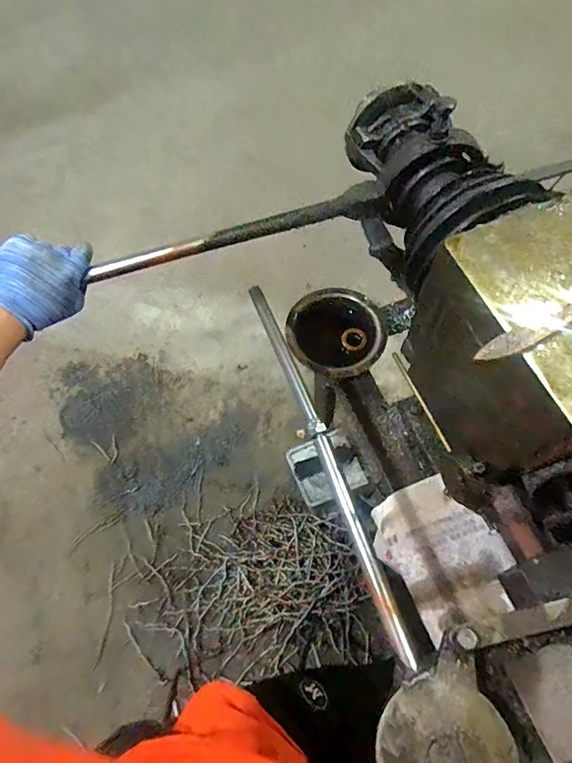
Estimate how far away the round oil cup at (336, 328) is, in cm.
62.9
